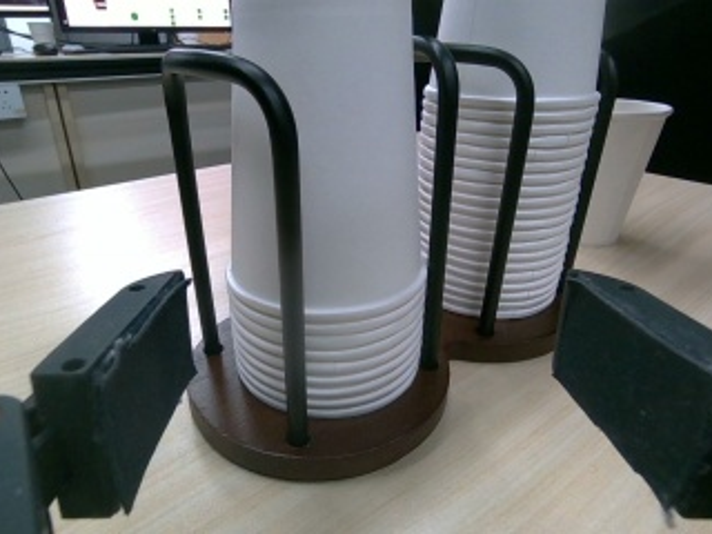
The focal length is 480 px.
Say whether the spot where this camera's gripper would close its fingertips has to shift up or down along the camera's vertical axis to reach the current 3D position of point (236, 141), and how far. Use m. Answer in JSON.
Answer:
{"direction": "up", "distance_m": 0.046}

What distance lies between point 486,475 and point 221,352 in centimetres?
11.2

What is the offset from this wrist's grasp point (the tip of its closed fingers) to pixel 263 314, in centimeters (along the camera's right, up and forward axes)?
(-3.4, -0.9, 4.7)

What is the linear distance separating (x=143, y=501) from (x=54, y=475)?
0.334 ft

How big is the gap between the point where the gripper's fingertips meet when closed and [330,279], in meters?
0.04

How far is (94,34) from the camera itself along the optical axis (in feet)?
5.46

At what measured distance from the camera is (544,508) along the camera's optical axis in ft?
0.51

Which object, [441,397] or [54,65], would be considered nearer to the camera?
[441,397]

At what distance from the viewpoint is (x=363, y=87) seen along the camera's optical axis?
0.13 meters

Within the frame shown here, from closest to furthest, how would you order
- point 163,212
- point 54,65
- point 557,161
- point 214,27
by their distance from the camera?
point 557,161 → point 163,212 → point 54,65 → point 214,27

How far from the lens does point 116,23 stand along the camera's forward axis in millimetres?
1618

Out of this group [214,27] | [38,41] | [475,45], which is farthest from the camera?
[214,27]

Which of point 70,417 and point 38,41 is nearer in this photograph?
point 70,417

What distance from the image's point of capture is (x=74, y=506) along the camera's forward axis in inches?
2.64

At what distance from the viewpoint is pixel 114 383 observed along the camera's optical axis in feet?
0.22

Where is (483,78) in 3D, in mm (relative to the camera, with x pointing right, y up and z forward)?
(50, 75, 194)

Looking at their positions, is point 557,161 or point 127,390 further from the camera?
point 557,161

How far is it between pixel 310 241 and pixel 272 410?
6.7 centimetres

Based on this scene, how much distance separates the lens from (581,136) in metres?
0.20

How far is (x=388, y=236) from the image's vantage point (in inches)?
6.10

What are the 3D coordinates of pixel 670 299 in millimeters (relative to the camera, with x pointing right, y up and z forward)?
(173, -18, 276)

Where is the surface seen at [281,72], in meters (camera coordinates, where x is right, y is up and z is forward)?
(-0.020, 0.053, 0.130)

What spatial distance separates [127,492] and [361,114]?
108 millimetres

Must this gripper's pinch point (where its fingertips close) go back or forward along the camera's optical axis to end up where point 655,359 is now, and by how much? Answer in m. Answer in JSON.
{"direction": "back", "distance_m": 0.040}

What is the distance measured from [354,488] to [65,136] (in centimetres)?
157.3

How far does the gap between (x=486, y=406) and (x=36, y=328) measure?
0.724 ft

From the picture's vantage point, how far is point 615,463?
171 millimetres
